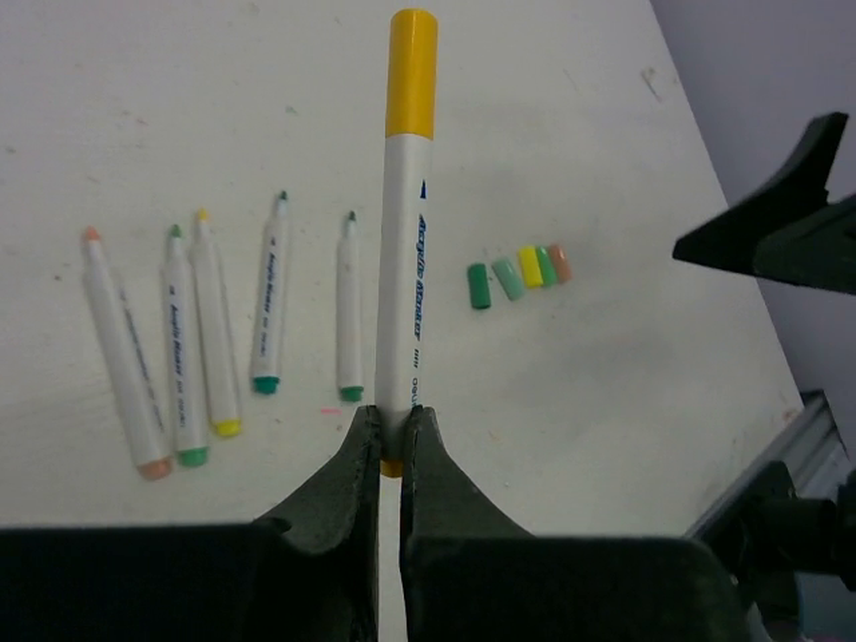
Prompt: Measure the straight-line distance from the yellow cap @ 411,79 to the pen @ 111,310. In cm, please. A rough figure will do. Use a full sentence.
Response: The pen @ 111,310 lies at a distance from the yellow cap @ 411,79 of about 17 cm.

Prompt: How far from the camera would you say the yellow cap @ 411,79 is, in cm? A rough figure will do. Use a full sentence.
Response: Seen from the camera, the yellow cap @ 411,79 lies at a depth of 13 cm.

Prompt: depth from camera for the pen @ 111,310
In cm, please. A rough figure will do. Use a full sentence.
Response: The distance from the camera to the pen @ 111,310 is 22 cm.

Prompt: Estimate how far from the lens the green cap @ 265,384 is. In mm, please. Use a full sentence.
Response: The camera sees the green cap @ 265,384 at a depth of 254 mm.

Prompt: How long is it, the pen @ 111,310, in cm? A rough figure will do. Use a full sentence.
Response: At its longest, the pen @ 111,310 measures roughly 12 cm.

